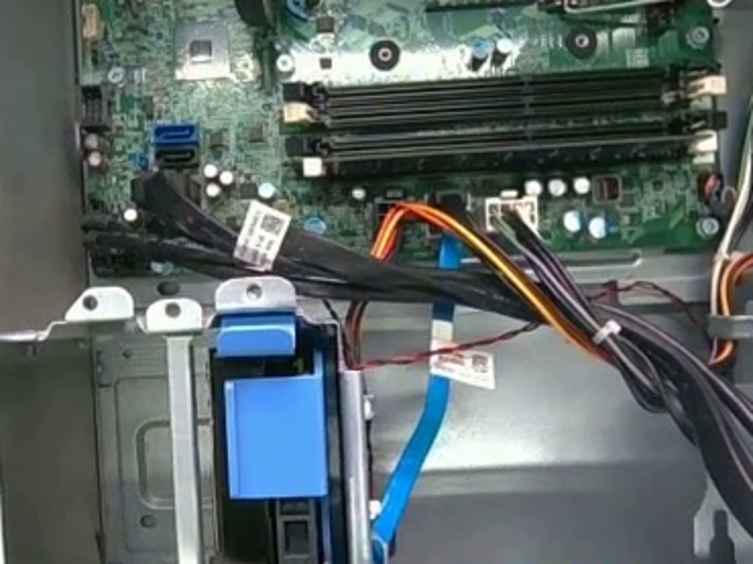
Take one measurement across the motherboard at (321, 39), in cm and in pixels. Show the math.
Real span ~ 24.3 cm
Endpoints: (82, 39), (715, 39)
Span in pixels = 715 - 82 = 633 px
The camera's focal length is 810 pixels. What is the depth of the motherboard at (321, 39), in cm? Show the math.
Distance = focal length * real span / span in pixels = 810 * 24.3 / 633 = 31.1 cm
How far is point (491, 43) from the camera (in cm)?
31.0
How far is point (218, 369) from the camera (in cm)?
17.7
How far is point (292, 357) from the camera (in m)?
0.182
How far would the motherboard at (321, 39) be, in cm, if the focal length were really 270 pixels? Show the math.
Distance = focal length * real span / span in pixels = 270 * 24.3 / 633 = 10.4 cm
